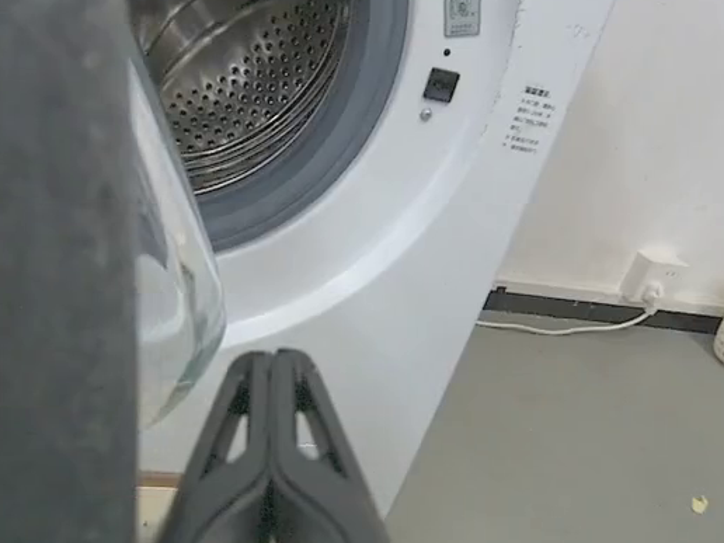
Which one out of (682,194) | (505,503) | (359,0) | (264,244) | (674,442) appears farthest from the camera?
(682,194)

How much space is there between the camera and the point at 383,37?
0.48m

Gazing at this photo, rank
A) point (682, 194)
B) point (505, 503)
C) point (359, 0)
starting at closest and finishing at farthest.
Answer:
1. point (359, 0)
2. point (505, 503)
3. point (682, 194)

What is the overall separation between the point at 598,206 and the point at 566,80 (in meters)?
0.79

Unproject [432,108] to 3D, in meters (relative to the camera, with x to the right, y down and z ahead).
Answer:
(0.049, -0.118, 0.520)

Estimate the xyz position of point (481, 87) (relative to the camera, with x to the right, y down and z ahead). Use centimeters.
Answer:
(8.4, -13.1, 51.8)

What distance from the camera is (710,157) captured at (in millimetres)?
1266

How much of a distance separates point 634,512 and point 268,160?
70.3 centimetres

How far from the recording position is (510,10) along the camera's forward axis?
0.49 metres

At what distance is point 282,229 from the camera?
537mm

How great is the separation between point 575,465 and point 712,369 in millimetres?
532

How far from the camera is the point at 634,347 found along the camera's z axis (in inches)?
53.21

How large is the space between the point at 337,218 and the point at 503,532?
48.5cm

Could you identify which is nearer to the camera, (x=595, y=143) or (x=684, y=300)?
(x=595, y=143)

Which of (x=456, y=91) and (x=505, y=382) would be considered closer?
(x=456, y=91)

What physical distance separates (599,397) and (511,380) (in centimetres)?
15.4

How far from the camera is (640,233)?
4.316ft

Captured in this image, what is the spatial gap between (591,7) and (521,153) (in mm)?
106

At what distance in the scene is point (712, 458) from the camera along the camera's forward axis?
1084mm

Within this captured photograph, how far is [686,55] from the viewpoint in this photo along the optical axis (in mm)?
1152

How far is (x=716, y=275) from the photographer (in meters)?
1.41

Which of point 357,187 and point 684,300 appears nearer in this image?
point 357,187

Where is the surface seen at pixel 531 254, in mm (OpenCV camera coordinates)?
(296, -27, 1270)
